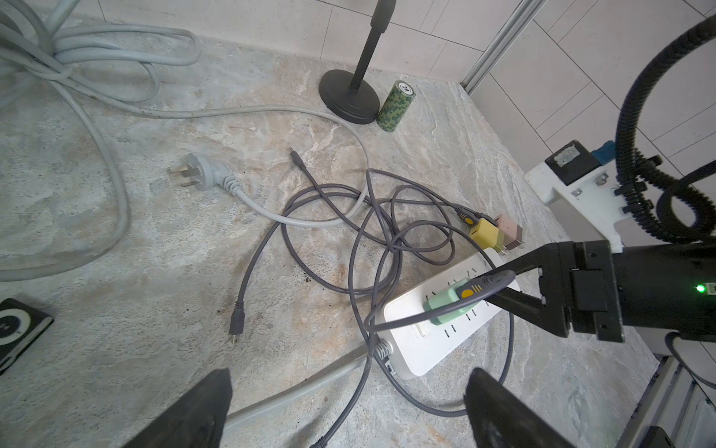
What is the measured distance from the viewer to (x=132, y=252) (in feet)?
0.71

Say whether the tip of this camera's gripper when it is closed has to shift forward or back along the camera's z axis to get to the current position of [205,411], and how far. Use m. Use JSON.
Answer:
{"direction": "back", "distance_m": 0.018}

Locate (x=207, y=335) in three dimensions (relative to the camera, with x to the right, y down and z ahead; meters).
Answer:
(-0.119, 0.079, 0.212)

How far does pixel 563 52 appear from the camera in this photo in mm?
541

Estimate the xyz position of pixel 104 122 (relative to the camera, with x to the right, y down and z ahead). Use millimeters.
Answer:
(-254, -111, 260)

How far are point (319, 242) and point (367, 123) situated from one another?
242 mm

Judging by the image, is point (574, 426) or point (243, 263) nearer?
point (243, 263)

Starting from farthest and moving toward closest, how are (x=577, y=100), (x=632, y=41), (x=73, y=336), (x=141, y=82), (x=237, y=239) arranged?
(x=577, y=100), (x=632, y=41), (x=141, y=82), (x=237, y=239), (x=73, y=336)

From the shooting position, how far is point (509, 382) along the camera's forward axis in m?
0.31

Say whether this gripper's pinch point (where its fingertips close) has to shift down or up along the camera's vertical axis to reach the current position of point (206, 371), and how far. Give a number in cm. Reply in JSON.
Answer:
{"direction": "down", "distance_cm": 5.2}

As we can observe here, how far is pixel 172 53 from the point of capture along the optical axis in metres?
0.34

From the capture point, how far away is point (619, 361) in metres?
0.40

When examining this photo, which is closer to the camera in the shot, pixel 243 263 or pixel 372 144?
pixel 243 263

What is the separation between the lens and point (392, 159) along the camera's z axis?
416 mm

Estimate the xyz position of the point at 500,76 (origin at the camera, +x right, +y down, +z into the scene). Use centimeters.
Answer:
(39.8, -38.7, 65.0)

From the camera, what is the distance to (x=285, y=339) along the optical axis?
9.18 inches

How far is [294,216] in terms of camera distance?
296 millimetres

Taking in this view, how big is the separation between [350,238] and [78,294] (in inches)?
9.70

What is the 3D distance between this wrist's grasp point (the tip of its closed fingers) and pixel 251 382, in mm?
154

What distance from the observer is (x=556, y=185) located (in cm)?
22.0

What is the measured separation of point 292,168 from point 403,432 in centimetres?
29.9

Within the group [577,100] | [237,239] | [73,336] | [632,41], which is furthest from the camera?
[577,100]

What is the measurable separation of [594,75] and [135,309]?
825 mm

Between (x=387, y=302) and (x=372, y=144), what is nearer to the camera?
(x=387, y=302)

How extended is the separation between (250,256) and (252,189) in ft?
0.26

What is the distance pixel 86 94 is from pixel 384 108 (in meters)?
0.37

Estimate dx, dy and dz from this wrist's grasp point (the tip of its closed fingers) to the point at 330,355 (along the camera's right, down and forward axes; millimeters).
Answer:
(-17, 58, 146)
